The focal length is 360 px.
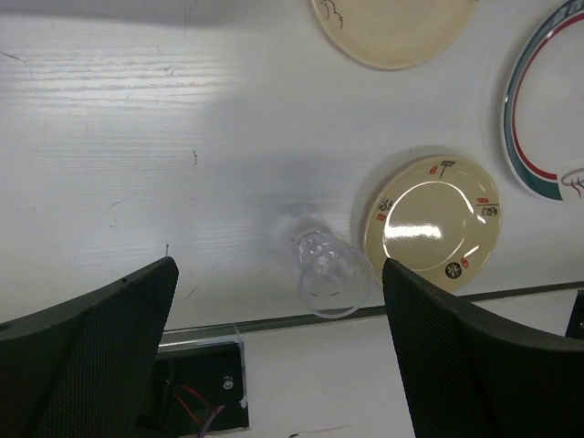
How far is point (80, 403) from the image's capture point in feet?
0.268

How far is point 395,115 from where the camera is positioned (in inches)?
12.84

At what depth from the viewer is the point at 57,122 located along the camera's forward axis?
0.274 metres

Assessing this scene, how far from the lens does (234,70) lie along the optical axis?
288mm

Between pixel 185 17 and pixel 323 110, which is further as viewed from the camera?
pixel 323 110

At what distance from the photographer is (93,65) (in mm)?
268

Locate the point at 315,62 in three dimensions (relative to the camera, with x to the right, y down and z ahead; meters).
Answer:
(0.019, -0.134, 0.298)

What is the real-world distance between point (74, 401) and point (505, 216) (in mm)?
417

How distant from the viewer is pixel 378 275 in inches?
14.49

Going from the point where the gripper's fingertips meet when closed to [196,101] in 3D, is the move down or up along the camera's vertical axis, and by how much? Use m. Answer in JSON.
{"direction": "up", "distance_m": 0.115}

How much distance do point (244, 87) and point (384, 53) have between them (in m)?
0.122

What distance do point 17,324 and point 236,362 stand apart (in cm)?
31.3

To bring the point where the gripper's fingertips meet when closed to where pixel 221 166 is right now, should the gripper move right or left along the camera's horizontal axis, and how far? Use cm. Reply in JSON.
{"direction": "left", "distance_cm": 5.5}

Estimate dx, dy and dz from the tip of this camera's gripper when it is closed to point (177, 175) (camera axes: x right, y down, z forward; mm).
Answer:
(-91, -56, 155)

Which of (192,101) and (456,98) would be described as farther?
(456,98)

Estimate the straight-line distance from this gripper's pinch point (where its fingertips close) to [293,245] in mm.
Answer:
197

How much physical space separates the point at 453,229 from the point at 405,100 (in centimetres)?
14.3

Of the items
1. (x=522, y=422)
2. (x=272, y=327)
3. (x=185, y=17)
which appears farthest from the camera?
(x=272, y=327)

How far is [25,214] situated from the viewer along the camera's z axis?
0.952 ft

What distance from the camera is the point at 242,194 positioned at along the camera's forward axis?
0.321 metres

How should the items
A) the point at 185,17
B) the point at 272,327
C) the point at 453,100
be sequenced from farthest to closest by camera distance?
the point at 272,327, the point at 453,100, the point at 185,17

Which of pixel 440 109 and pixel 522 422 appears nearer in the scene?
pixel 522 422

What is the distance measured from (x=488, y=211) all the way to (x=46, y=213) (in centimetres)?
41.3

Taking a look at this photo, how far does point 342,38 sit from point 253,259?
0.681ft

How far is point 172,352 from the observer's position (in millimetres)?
352

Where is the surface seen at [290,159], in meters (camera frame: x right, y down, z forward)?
(-0.001, -0.056, 0.320)

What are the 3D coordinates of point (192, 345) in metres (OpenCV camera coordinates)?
(-0.098, 0.122, 0.355)
